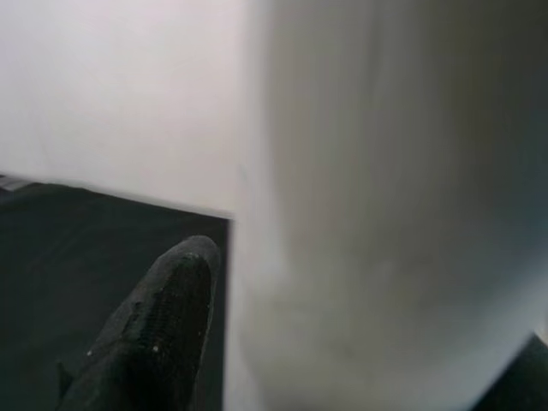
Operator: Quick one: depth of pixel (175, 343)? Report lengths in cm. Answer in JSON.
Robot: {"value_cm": 6.6}
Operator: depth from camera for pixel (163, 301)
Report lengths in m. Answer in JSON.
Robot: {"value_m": 0.069}
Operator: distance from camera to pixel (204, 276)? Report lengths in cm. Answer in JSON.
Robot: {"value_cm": 8.2}
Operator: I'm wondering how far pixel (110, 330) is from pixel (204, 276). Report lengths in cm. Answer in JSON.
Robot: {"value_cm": 2.4}
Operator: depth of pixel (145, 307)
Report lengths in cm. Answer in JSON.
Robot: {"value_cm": 6.6}
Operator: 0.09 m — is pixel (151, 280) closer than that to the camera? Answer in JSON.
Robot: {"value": true}
